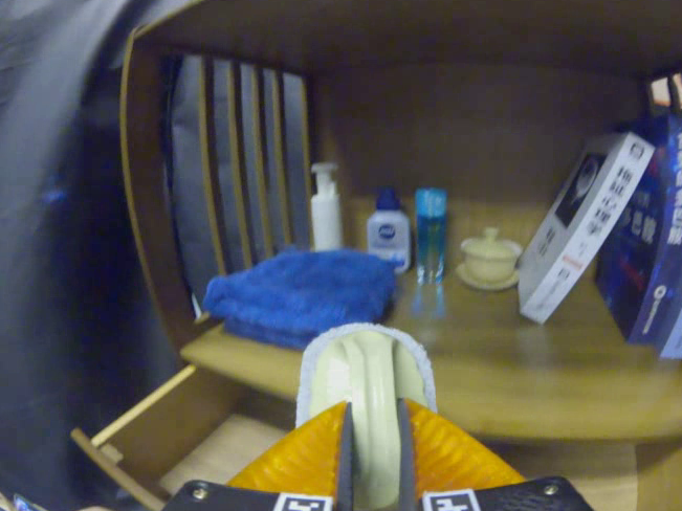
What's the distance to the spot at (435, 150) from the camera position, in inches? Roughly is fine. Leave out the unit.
18
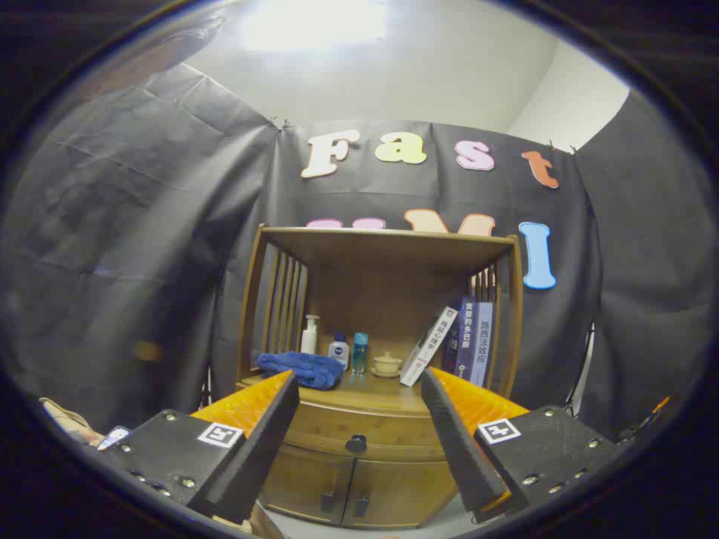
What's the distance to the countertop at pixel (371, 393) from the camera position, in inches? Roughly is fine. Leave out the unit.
18
